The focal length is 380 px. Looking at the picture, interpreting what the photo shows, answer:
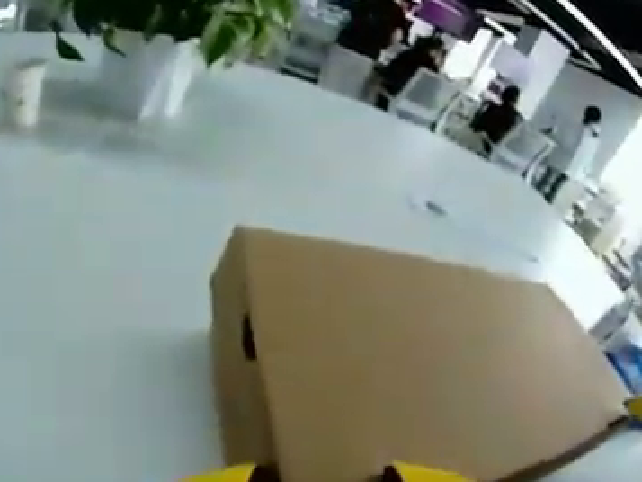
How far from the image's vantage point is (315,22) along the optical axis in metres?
2.707

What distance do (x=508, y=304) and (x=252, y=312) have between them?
0.166m

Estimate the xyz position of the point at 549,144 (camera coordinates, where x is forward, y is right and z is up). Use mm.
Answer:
(2794, 1938, 902)

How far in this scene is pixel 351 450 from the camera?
112mm

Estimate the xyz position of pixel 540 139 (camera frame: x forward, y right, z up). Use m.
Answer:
(2.777, 1.833, 0.929)

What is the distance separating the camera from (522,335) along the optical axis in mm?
204

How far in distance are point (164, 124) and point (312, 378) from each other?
46.8 cm

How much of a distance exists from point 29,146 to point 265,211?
0.993 feet

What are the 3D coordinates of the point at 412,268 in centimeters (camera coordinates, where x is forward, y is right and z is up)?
(20.6, 5.1, -1.5)

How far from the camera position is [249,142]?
0.527 m

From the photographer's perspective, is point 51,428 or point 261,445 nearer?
point 261,445

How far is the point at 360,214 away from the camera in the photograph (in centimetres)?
47.4

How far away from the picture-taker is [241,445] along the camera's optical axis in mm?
136

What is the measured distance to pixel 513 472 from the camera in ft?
0.413

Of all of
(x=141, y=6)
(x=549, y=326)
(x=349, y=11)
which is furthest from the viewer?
(x=349, y=11)

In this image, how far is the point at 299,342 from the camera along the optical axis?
143 millimetres

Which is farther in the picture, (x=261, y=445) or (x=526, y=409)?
(x=526, y=409)

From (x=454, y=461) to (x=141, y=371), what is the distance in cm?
18.4

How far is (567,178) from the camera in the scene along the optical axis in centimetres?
328.7

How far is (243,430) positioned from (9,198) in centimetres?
31.9

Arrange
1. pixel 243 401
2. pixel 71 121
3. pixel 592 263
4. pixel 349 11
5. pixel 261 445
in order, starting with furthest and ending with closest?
pixel 349 11 → pixel 592 263 → pixel 71 121 → pixel 243 401 → pixel 261 445

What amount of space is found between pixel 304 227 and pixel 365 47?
106.57 inches

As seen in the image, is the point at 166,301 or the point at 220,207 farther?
the point at 220,207
